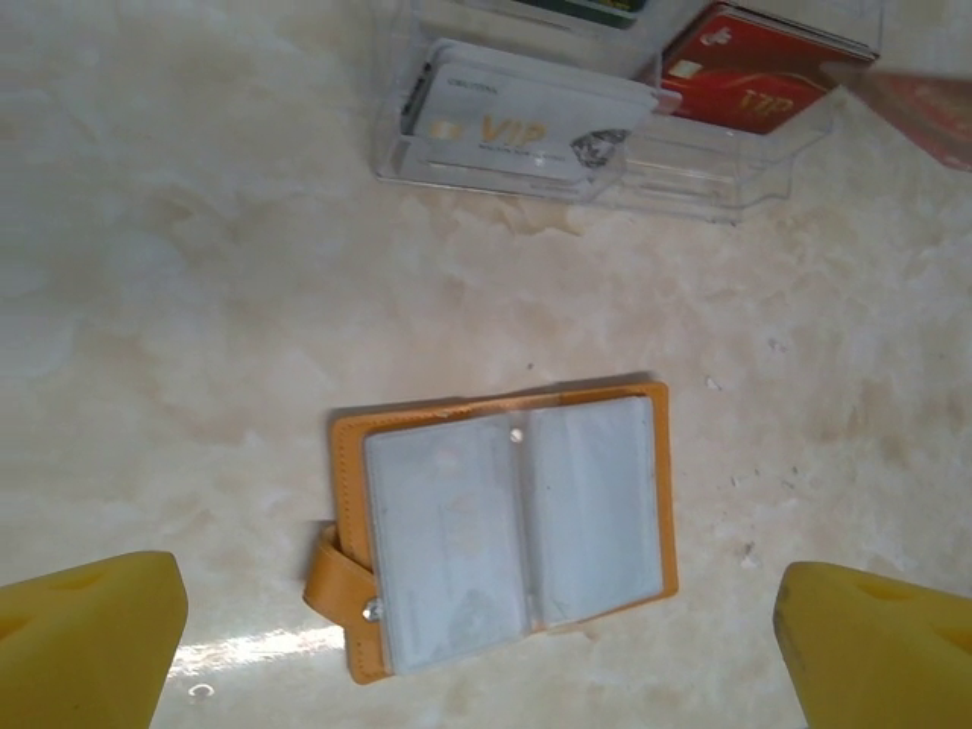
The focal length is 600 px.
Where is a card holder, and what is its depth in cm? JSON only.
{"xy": [501, 520], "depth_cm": 24.7}
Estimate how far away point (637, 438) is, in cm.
27.4
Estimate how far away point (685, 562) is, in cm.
29.9
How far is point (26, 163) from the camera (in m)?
0.191
